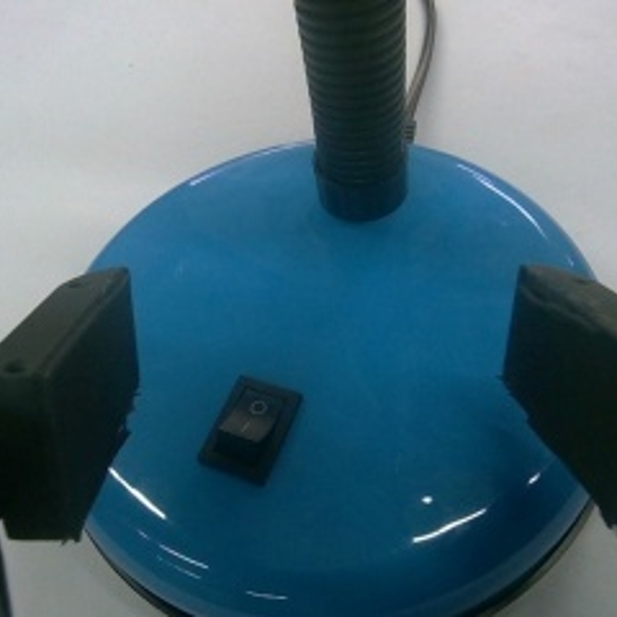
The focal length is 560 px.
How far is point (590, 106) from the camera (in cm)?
20.1
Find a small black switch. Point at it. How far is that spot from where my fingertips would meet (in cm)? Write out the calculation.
Where the fingertips would meet: pixel (326, 340), depth ≈ 11.2 cm
Small black switch: pixel (253, 420), depth ≈ 11.6 cm
Forward = object depth − fingertip depth = 11.6 − 11.2 = 0.4 cm
Right of the fingertips ≈ -1.5 cm
Down from the fingertips ≈ 1.7 cm
Distance = √(forward² + right² + down²) = √(0.4² + (-1.5)² + 1.7²) = 2.3 cm
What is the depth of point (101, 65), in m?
0.27
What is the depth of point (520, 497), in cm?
10.5
